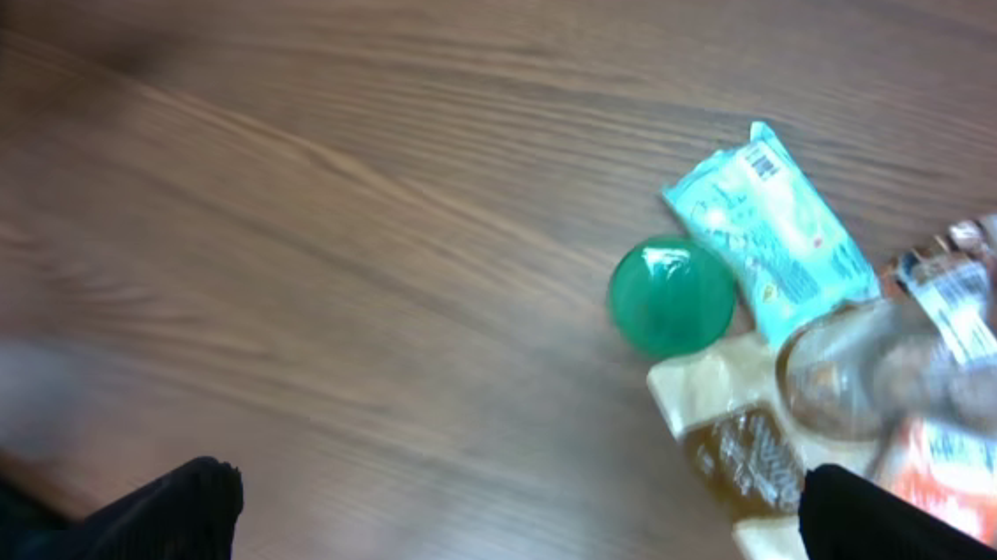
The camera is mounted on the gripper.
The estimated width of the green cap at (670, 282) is 6.2 centimetres.
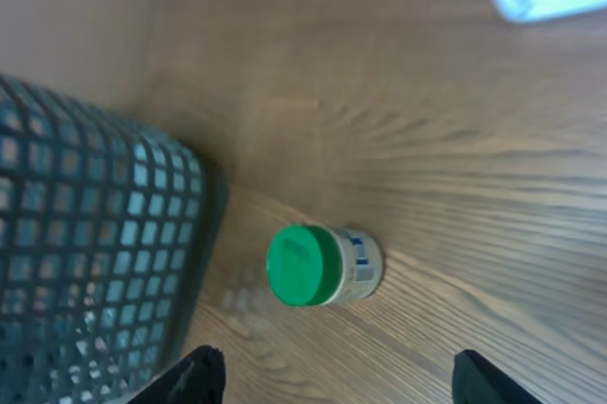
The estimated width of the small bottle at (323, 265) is 6.1 centimetres.
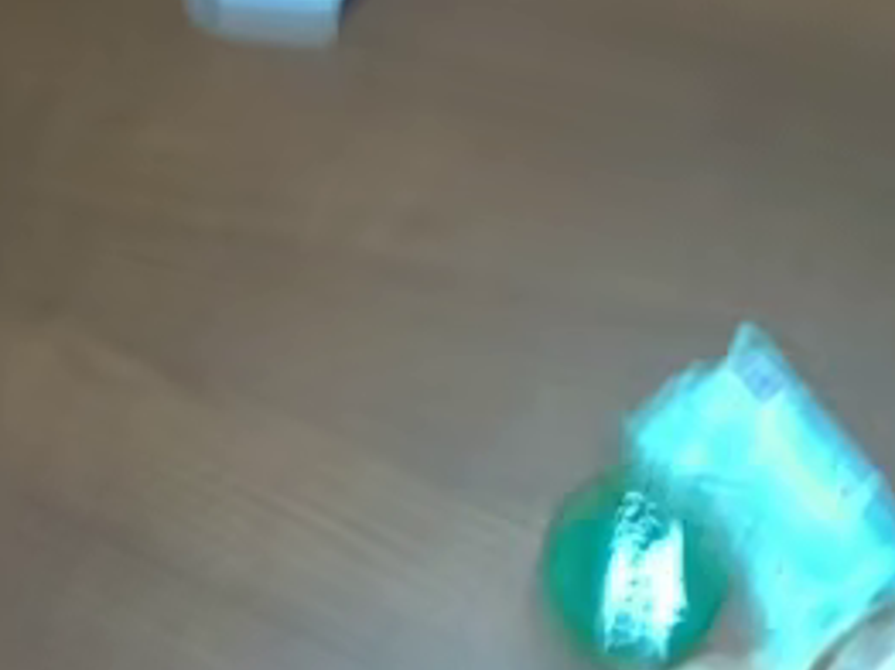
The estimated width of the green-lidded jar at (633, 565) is 6.4 centimetres.
